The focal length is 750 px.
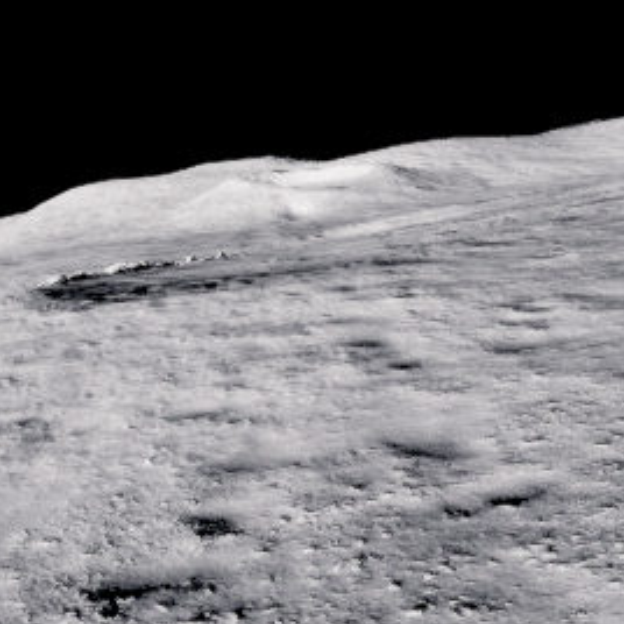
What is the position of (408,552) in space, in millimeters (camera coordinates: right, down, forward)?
(613, 1564, 4714)

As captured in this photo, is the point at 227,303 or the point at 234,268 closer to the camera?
the point at 227,303

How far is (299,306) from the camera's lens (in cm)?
1365

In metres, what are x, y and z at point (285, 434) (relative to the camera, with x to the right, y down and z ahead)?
(-0.29, 1.30, 7.66)

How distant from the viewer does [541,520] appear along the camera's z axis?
189 inches

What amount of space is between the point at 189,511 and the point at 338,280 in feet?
30.9

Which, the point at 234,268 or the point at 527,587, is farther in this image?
the point at 234,268

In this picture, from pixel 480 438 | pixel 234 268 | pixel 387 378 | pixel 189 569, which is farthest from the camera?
pixel 234 268

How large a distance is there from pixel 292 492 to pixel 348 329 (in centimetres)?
548

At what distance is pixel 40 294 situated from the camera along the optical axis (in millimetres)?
23177

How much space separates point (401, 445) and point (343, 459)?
0.55 m

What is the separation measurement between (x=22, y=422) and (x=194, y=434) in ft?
10.5

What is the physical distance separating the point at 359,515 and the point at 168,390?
17.3 ft

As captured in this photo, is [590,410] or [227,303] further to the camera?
[227,303]

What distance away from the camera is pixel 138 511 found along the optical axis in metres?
6.37

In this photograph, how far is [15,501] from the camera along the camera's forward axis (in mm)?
7176

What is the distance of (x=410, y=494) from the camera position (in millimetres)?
5709

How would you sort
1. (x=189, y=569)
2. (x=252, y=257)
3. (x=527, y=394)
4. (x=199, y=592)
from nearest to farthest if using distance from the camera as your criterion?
(x=199, y=592) → (x=189, y=569) → (x=527, y=394) → (x=252, y=257)

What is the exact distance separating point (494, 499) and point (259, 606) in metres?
1.94

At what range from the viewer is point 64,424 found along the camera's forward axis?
31.4ft

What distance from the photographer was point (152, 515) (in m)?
6.21

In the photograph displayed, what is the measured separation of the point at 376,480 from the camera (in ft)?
20.0

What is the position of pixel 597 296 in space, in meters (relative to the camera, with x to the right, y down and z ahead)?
(4.05, -0.16, 10.79)
